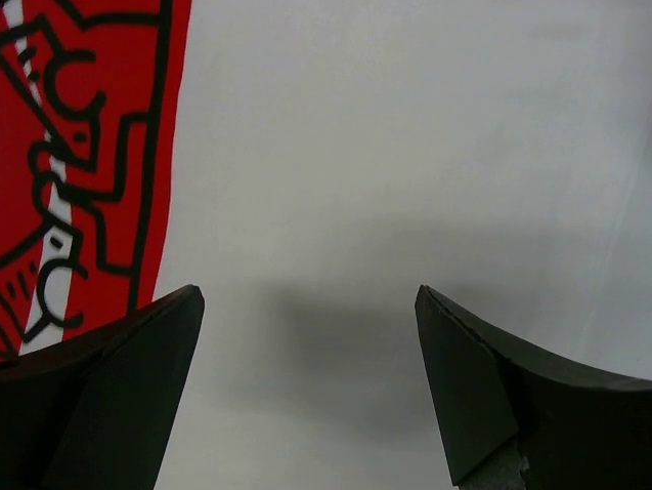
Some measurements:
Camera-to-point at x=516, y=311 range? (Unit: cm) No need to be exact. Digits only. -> 20
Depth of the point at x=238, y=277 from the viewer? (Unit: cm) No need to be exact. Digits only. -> 23
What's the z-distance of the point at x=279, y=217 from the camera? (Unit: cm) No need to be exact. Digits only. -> 22
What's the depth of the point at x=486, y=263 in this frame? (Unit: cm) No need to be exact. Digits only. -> 20
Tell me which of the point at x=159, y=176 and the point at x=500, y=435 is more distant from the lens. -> point at x=159, y=176
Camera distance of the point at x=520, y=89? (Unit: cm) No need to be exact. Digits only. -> 19
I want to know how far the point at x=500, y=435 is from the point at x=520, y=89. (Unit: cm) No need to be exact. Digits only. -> 17
